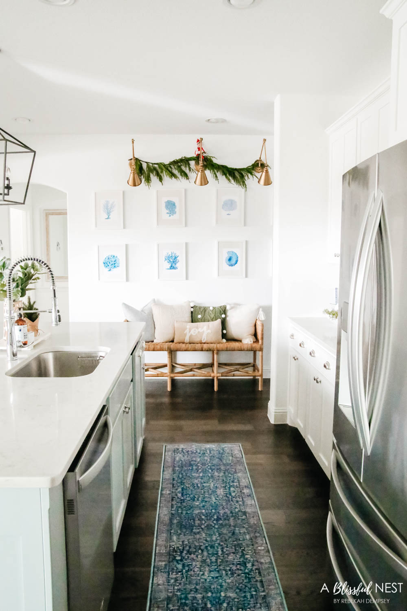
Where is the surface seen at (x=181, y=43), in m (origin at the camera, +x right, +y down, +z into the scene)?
(-0.13, -1.55, 2.60)

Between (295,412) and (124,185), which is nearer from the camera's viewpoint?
(295,412)

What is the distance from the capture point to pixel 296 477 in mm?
2842

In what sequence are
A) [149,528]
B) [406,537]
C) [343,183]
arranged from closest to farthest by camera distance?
[406,537] → [343,183] → [149,528]

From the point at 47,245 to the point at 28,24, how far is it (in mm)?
4854

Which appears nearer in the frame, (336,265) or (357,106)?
(357,106)

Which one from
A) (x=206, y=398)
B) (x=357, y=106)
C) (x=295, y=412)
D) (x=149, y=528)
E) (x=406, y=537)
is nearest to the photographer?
(x=406, y=537)

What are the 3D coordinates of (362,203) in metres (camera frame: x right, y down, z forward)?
(0.54, -0.34, 1.49)

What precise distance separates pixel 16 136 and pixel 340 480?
15.9ft

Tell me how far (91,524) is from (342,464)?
939 millimetres

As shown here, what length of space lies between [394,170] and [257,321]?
3474mm

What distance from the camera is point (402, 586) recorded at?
1188mm

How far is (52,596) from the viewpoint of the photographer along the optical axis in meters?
1.14

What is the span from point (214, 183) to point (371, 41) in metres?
2.45

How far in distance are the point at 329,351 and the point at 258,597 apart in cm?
131

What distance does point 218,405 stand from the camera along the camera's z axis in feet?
13.8

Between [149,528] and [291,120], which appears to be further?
[291,120]

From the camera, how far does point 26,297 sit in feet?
24.2

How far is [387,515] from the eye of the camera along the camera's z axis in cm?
130

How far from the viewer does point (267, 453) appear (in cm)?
318

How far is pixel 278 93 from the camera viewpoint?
347cm

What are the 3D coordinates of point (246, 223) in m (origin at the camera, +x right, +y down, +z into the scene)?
(0.48, -0.92, 4.93)

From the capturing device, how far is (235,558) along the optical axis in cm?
206
